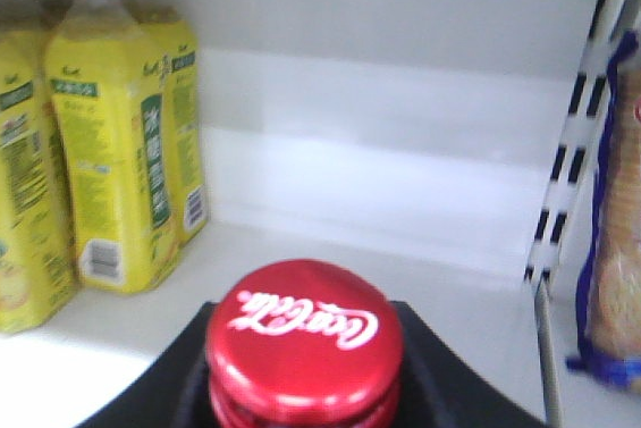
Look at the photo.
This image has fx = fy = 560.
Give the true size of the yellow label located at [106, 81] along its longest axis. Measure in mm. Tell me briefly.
168 millimetres or so.
